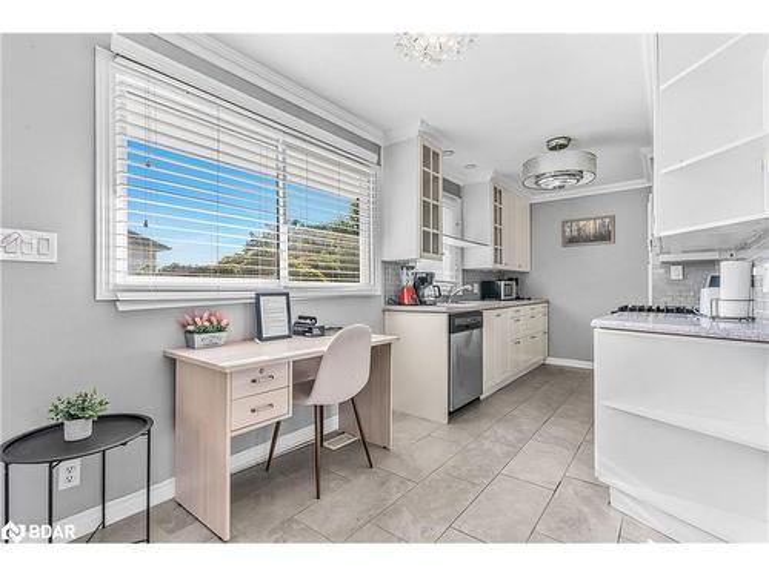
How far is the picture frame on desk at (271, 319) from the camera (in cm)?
221.7
